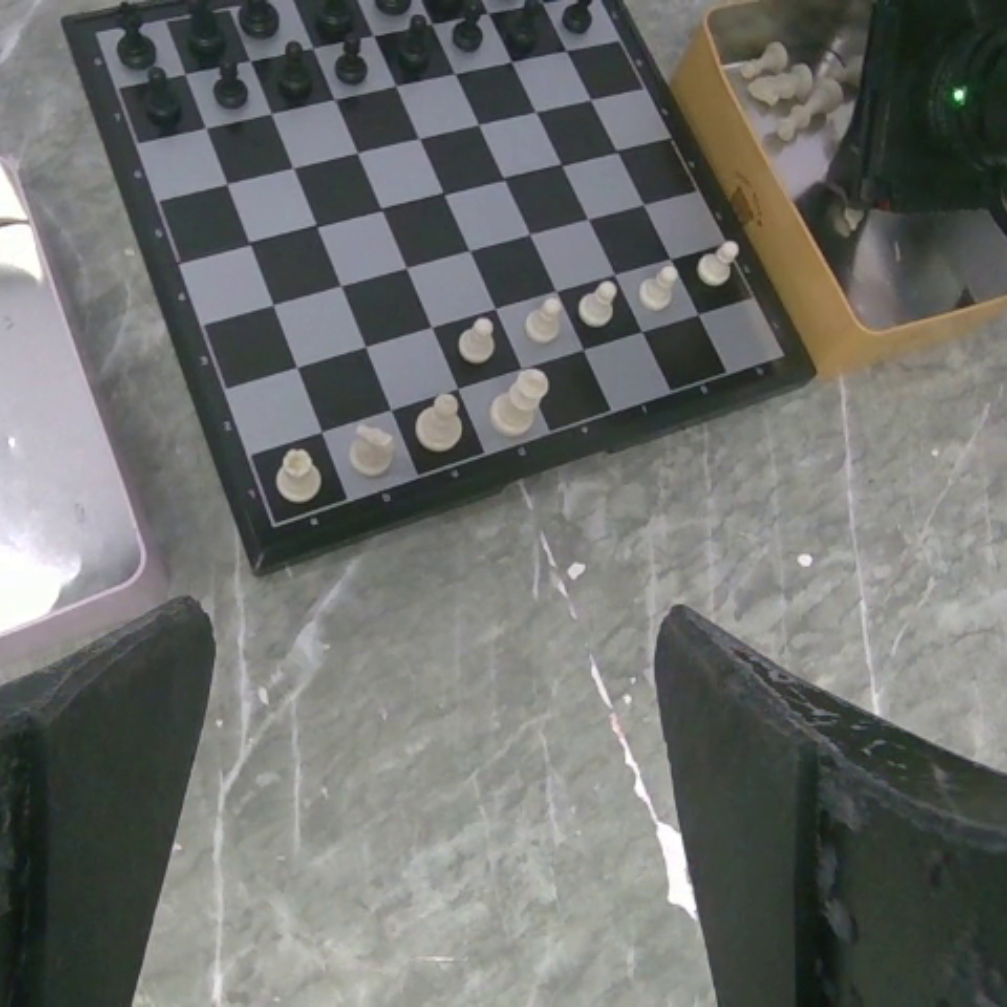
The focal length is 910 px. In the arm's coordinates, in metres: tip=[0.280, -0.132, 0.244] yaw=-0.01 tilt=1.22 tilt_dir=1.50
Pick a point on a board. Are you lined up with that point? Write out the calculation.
Board: at (374, 215)
Where the gripper would land, going straight down: (353, 734)
Error right in the image ≈ -0.004 m
Error up in the image ≈ 0.234 m
Image right, in the arm's axes = (cos(yaw), sin(yaw)) = (cos(-0.01), sin(-0.01)) = (1.000, -0.010)
Image up, in the arm's axes = (-sin(yaw), cos(yaw)) = (0.010, 1.000)
Move = error right × image right + error up × image up = -0.004 × (1.000, -0.010) + 0.234 × (0.010, 1.000) = (-0.002, 0.234) m
Target = tip + move = (0.280, -0.132) + (-0.002, 0.234) = (0.278, 0.102) m
Length of the move = √((-0.002)² + 0.234²) = 0.234 m
Lined up (within 0.02 m)? 0.234 ≥ 0.02, so no
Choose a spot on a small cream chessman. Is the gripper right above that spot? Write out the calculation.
Small cream chessman: at (517, 403)
Where the gripper would land, going straight down: (353, 734)
Error right in the image ≈ 0.061 m
Error up in the image ≈ 0.137 m
Image right, in the arm's axes = (cos(yaw), sin(yaw)) = (cos(-0.01), sin(-0.01)) = (1.000, -0.010)
Image up, in the arm's axes = (-sin(yaw), cos(yaw)) = (0.010, 1.000)
Move = error right × image right + error up × image up = 0.061 × (1.000, -0.010) + 0.137 × (0.010, 1.000) = (0.062, 0.136) m
Target = tip + move = (0.280, -0.132) + (0.062, 0.136) = (0.342, 0.004) m
Length of the move = √(0.062² + 0.136²) = 0.149 m
Lined up (within 0.02 m)? 0.149 ≥ 0.02, so no
